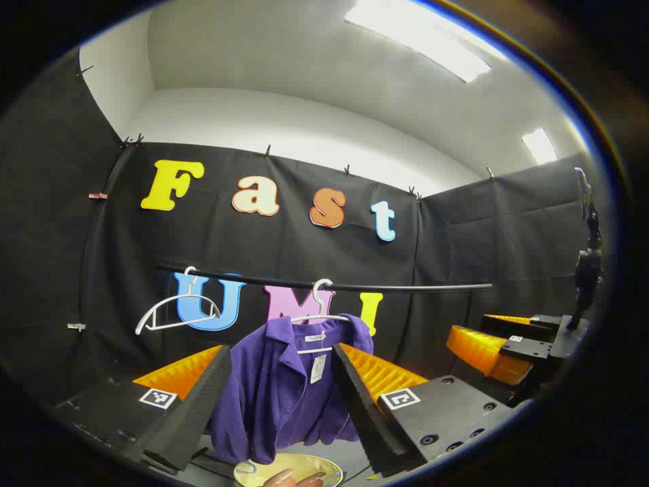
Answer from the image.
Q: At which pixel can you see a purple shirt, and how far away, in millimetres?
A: (276, 399), 297 mm
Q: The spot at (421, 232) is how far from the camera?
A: 1345 mm
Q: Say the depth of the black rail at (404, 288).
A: 444 mm
